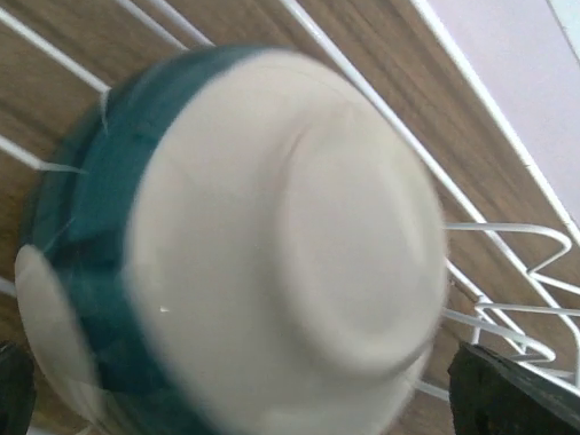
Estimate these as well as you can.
Operator: distance left right from fingers to the small teal-and-white dish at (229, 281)? No need to be exact. Tell me briefly.
Robot: Maybe 2 mm left.
Operator: Is it an upward or downward move in the gripper's image to point at the small teal-and-white dish? Tell me briefly.
Robot: Up, in its own frame.
Operator: For this image, determine the depth of the small teal-and-white dish. No need to be exact. Tell me briefly.
Robot: It's 74 mm away.
